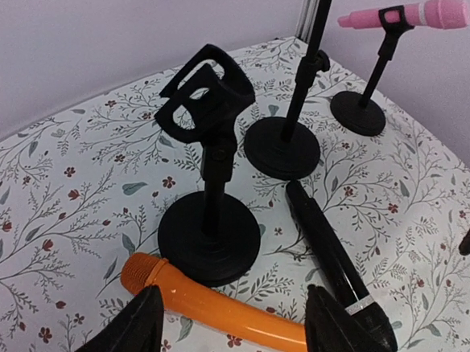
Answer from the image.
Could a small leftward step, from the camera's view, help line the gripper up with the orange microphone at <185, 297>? yes
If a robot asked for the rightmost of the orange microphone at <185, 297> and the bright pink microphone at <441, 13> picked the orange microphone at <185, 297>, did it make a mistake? yes
